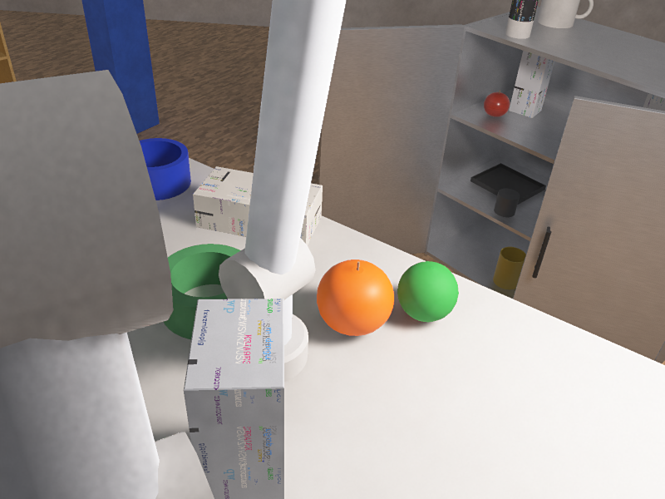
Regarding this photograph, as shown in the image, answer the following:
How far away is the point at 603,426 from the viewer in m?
0.585

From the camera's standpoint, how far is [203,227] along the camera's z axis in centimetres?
80.5

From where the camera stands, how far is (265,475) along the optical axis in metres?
0.461

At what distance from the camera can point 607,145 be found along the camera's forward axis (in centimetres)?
124.9

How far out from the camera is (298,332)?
616 millimetres

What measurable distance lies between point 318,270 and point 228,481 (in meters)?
0.330

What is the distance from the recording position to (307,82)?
41.0 cm

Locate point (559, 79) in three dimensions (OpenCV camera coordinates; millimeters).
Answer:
(651, -487, 1759)

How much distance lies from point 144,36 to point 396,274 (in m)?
2.016

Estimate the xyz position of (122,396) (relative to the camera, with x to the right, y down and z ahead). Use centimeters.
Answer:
(-7.9, 5.5, 23.1)

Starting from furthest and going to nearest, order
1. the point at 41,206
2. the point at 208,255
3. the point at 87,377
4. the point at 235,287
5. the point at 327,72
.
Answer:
1. the point at 208,255
2. the point at 235,287
3. the point at 327,72
4. the point at 87,377
5. the point at 41,206

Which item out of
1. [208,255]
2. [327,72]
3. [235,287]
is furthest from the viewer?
[208,255]

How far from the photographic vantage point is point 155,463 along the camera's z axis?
0.257m

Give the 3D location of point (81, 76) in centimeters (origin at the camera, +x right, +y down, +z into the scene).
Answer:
(-8.6, -6.0, 21.2)

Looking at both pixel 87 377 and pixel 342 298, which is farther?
pixel 342 298

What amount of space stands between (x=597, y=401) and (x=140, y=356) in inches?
18.11

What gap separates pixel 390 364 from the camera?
0.634 metres

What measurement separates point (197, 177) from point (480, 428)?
548mm

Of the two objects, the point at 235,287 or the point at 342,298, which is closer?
the point at 235,287

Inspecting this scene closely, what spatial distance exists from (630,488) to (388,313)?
0.267 metres

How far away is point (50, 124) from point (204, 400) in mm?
255

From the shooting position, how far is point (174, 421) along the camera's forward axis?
566mm

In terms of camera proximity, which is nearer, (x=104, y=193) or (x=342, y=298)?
(x=104, y=193)
